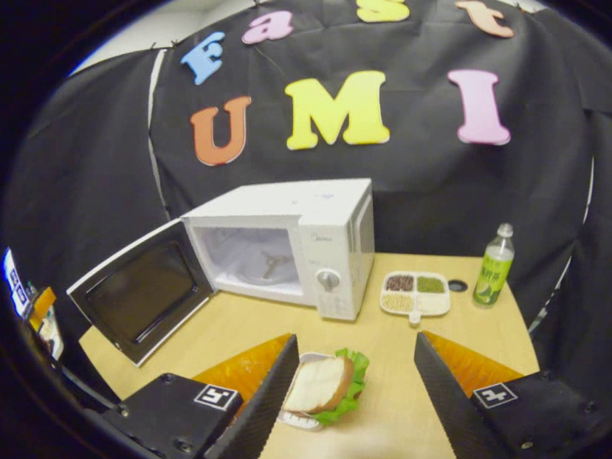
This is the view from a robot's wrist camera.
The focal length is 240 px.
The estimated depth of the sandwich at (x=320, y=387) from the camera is twenty-three centimetres.
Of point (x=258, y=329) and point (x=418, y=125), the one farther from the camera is point (x=418, y=125).
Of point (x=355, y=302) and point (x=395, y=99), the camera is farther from point (x=395, y=99).
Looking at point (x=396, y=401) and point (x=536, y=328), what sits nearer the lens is point (x=396, y=401).
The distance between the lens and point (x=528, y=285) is fifty-six centimetres.
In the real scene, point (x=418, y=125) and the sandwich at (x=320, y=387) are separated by seventy-three centimetres, point to point.
